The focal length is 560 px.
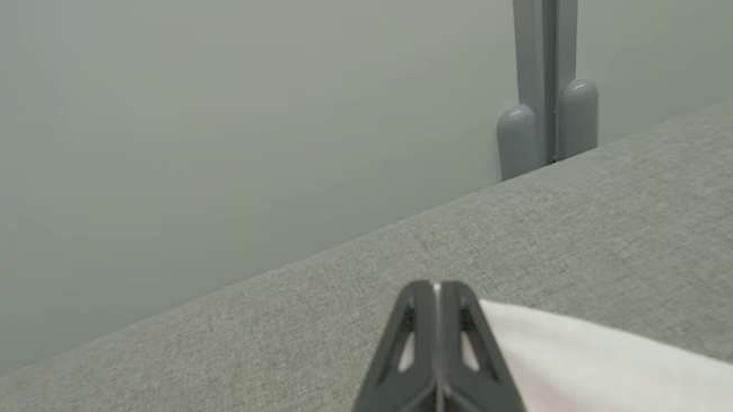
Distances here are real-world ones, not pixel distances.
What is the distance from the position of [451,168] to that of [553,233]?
0.925 feet

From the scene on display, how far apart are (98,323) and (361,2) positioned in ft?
1.042

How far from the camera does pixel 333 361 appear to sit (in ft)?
0.598

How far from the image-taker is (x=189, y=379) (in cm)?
19.5

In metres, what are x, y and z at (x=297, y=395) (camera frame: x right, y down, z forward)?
(-0.021, 0.059, 0.175)

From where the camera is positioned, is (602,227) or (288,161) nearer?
(602,227)

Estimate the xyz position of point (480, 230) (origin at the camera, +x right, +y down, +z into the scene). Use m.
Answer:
(0.045, 0.010, 0.218)

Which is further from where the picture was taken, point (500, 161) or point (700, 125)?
point (500, 161)

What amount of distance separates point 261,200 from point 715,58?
17.31 inches

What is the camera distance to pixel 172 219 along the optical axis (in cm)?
43.2

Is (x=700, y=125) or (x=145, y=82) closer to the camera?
(x=700, y=125)

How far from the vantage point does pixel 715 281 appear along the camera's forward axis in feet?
0.531

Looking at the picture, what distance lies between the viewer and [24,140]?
0.371m

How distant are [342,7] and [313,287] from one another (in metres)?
0.230

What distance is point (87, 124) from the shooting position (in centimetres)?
37.7

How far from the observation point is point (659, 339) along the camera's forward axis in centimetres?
15.1

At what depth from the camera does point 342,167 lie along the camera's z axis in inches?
17.68

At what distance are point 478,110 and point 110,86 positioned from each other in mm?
264

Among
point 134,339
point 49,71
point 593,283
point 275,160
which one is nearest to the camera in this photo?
point 593,283

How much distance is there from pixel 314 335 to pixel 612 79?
16.19 inches

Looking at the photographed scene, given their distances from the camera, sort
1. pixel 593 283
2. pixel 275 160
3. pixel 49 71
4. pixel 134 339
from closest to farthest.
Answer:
pixel 593 283 < pixel 134 339 < pixel 49 71 < pixel 275 160

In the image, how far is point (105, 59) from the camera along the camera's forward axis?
357mm

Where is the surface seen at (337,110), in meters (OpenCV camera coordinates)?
(-0.021, -0.070, 0.420)
